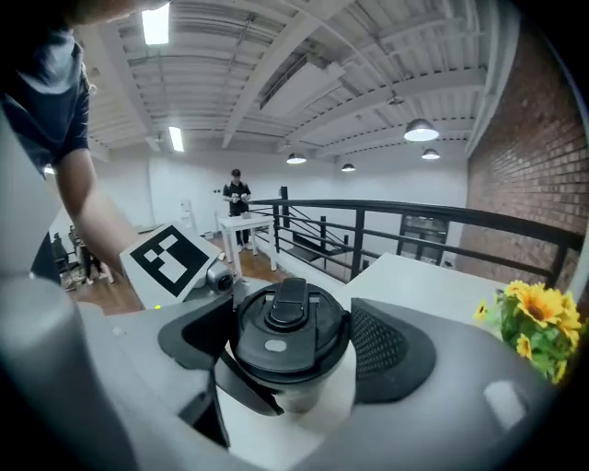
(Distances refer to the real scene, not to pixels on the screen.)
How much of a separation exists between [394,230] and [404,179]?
5.856ft

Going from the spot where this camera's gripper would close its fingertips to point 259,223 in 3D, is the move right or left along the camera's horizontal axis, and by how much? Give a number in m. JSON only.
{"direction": "left", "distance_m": 0.388}

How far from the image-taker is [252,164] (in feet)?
13.033

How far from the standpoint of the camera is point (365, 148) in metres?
4.541

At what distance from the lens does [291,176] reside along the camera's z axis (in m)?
4.764

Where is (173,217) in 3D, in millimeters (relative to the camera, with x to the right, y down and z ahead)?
(-3203, -327, 3035)

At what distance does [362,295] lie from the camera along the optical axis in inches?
12.87

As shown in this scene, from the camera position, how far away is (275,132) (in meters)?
3.427

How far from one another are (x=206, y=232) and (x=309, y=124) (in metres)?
3.966

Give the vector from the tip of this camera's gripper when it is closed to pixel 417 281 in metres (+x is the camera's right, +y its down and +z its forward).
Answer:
(0.402, 0.110, 0.230)

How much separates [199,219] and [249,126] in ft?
9.264

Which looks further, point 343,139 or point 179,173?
point 343,139

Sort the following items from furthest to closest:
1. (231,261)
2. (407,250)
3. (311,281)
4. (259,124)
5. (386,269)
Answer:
(407,250), (259,124), (231,261), (311,281), (386,269)

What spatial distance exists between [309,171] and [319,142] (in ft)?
3.879

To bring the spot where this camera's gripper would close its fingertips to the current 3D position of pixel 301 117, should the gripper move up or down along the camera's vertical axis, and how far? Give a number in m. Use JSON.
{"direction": "up", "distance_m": 2.666}

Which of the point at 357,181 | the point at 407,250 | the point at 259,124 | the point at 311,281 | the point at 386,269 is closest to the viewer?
the point at 386,269

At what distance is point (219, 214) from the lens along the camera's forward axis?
12.279 feet

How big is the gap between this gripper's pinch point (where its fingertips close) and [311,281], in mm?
1489

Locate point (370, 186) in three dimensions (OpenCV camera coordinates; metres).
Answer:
(3.013, -1.692, 4.843)

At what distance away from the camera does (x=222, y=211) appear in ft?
12.358

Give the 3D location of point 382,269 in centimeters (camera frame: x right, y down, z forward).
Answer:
(32.0, 14.1, 43.6)

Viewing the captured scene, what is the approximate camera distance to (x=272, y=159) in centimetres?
427.7

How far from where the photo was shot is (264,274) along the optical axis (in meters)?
1.772

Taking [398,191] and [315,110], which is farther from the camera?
[398,191]

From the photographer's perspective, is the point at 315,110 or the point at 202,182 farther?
the point at 202,182

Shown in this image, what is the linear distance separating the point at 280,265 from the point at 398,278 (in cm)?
167.2

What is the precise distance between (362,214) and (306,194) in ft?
14.707
